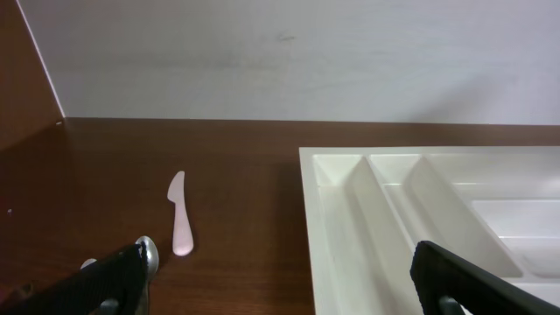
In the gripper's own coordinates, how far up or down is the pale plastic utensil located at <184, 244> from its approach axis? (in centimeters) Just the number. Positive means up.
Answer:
-14.7
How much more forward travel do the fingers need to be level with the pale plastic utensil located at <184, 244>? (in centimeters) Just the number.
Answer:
16.4
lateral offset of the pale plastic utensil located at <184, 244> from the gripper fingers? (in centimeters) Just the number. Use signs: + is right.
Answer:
-10.5
